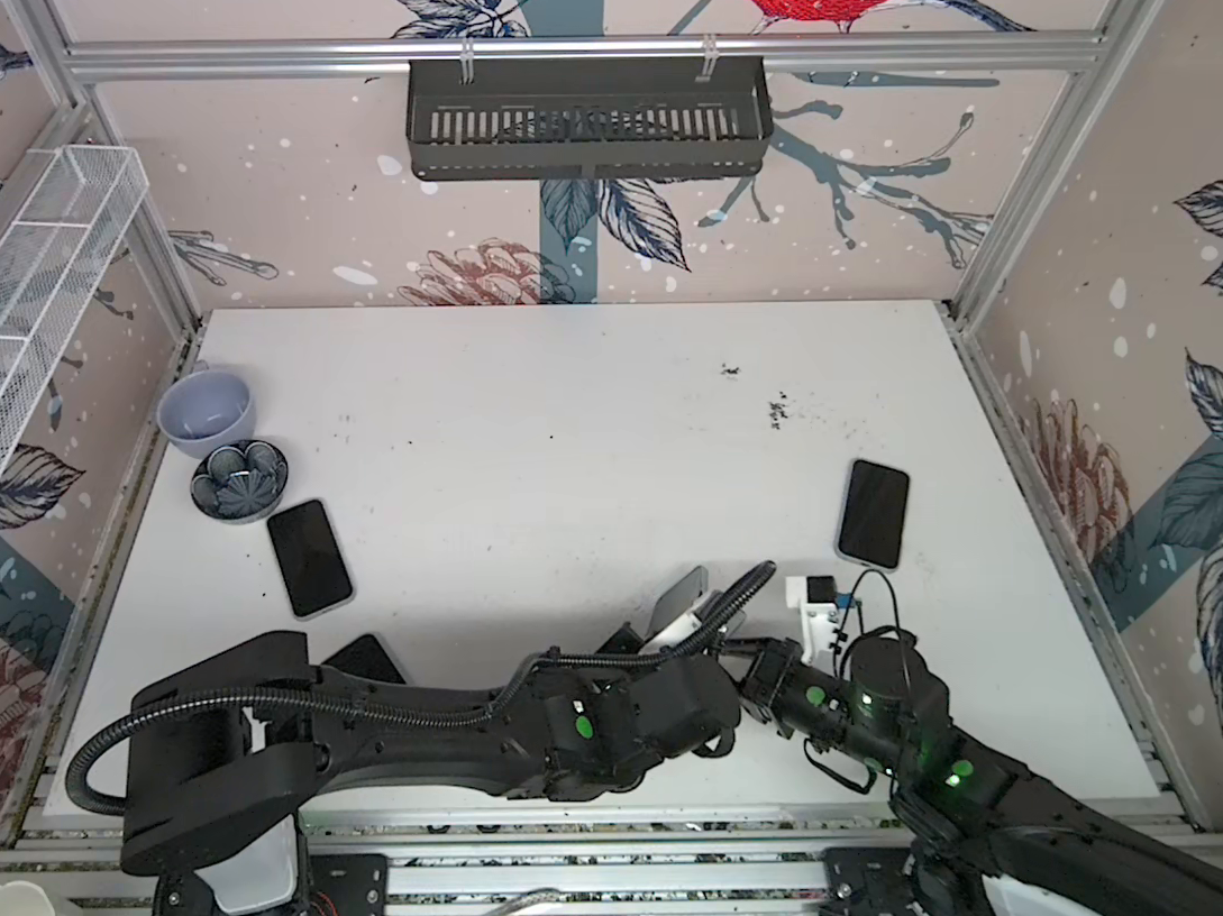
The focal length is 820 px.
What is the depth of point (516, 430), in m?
1.111
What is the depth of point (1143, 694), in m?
0.919
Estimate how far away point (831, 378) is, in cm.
117.0
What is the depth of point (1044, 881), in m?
0.579
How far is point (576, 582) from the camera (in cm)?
96.1
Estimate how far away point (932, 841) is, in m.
0.626
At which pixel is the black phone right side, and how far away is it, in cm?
(886, 488), 105.2 cm
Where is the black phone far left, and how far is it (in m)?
(317, 577), 0.958 m
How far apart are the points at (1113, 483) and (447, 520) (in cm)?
79.5
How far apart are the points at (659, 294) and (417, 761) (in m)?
0.913
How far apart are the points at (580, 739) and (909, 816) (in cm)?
28.1
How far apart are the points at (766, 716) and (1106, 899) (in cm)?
25.9
